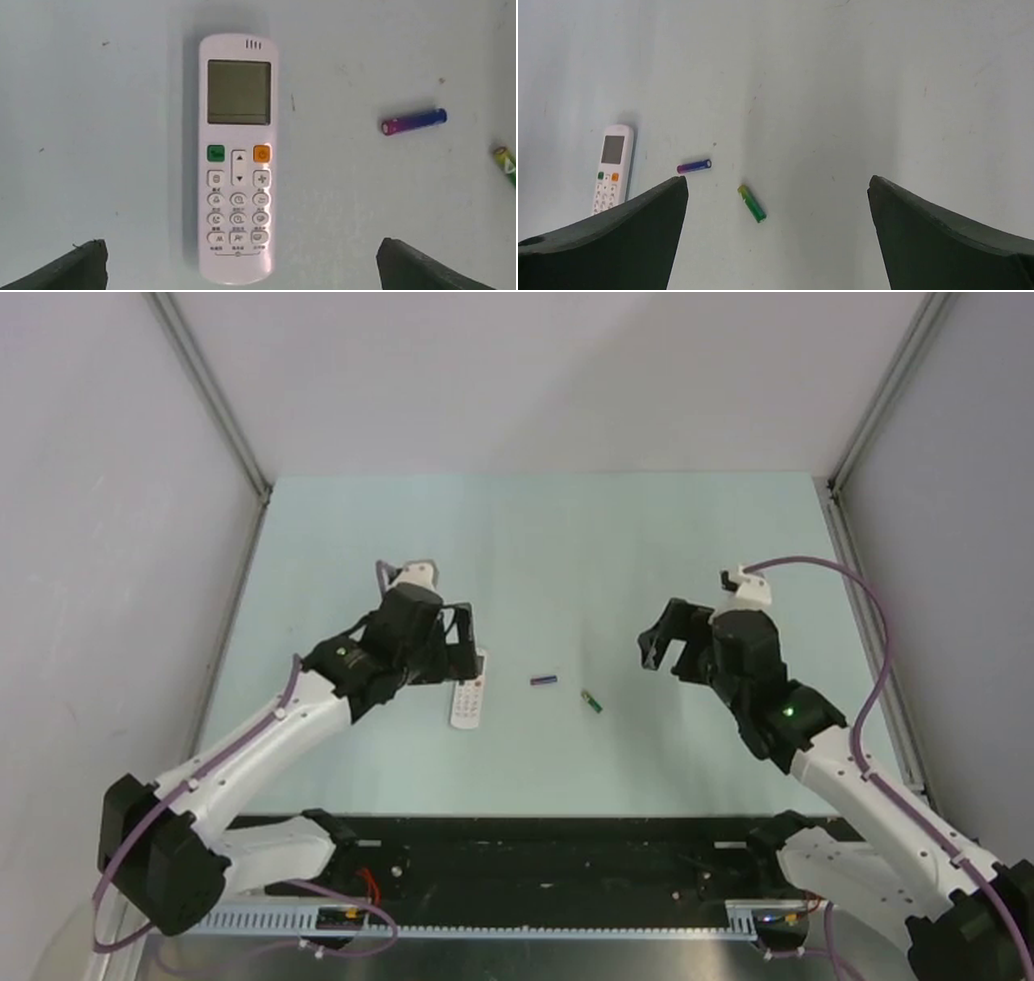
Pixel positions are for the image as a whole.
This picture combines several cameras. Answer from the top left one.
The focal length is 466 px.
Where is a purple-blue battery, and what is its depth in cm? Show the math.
Pixel: (413, 123)
Endpoints: (380, 128), (446, 114)
Apparent size = √((446 − 380)² + (128 − 114)²) = 67 px
Actual size ≈ 4.6 cm
Depth = focal length × actual size / apparent size = 466 × 4.6 / 67 = 32.0 cm
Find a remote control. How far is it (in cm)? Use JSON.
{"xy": [238, 161], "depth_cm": 26.4}
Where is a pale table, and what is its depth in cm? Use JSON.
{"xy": [7, 76], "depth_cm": 25.5}
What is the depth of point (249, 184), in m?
0.268
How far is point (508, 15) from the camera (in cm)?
31.3
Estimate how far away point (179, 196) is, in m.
0.281
